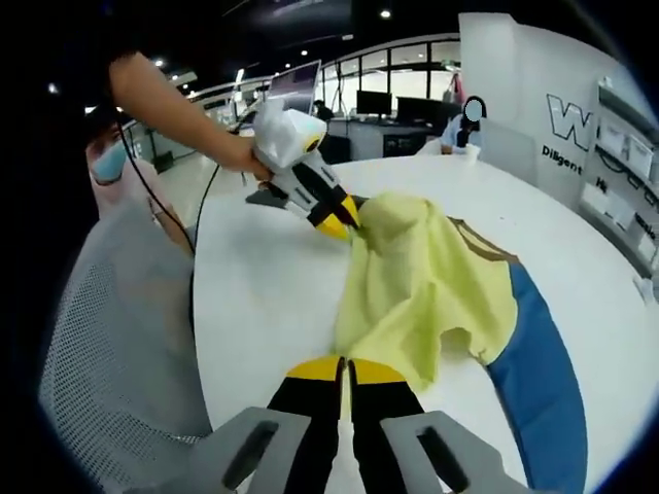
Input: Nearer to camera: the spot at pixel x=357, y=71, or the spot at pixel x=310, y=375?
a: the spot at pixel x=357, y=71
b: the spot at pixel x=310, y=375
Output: b: the spot at pixel x=310, y=375
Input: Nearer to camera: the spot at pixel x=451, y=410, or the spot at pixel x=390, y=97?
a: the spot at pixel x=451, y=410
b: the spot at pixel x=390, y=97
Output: a: the spot at pixel x=451, y=410
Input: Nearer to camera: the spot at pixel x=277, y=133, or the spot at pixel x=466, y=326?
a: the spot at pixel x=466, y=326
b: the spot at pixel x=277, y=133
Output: a: the spot at pixel x=466, y=326
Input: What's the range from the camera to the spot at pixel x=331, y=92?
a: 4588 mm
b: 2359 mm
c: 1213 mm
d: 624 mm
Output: a: 4588 mm
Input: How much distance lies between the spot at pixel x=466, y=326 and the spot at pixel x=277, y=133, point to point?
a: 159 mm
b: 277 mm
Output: b: 277 mm
